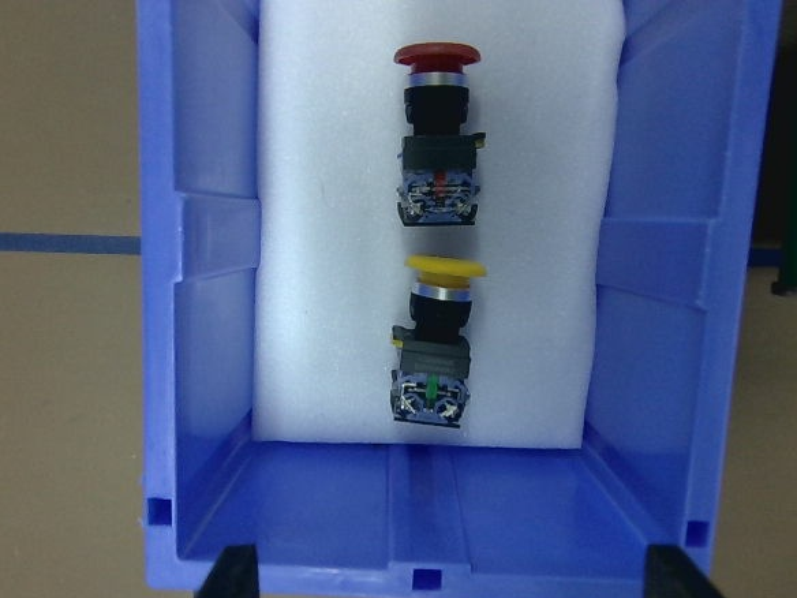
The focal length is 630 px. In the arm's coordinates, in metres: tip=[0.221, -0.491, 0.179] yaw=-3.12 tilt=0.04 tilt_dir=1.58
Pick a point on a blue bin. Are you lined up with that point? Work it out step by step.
Blue bin: at (390, 522)
Where the gripper would land: (434, 413)
Gap right in the image ~ -0.019 m
Gap up in the image ~ -0.036 m
Image right, in the arm's axes = (cos(yaw), sin(yaw)) = (cos(-3.12), sin(-3.12)) = (-1.000, -0.022)
Image up, in the arm's axes = (-sin(yaw), cos(yaw)) = (0.022, -1.000)
Move = gap right * image right + gap up * image up = -0.019 * (-1.000, -0.022) + (-0.036) * (0.022, -1.000) = (0.018, 0.036) m
Goal = tip + move = (0.221, -0.491) + (0.018, 0.036) = (0.239, -0.455) m
Distance to move = sqrt(0.018**2 + 0.036**2) = 0.040 m
Lined up (within 0.02 m)? 0.040 >= 0.02, so no
